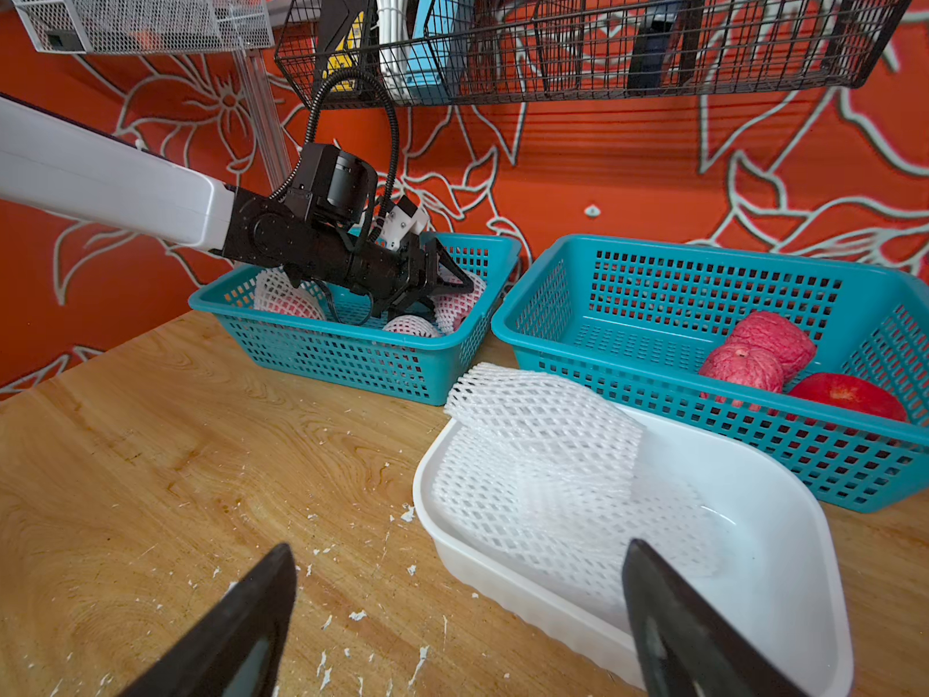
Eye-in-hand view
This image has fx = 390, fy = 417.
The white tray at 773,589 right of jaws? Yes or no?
Yes.
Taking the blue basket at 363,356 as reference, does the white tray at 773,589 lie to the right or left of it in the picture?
Right.
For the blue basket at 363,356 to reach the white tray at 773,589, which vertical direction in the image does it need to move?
Down.
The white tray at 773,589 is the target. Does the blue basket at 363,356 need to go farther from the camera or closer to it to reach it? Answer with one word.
Closer.
